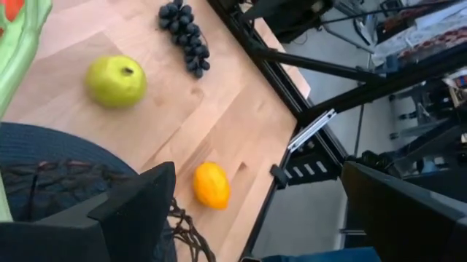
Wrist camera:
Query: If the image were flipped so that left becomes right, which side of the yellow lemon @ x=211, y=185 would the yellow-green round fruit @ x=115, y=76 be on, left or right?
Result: Right.
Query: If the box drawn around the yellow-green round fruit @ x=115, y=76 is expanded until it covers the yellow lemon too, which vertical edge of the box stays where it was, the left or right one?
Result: Left.
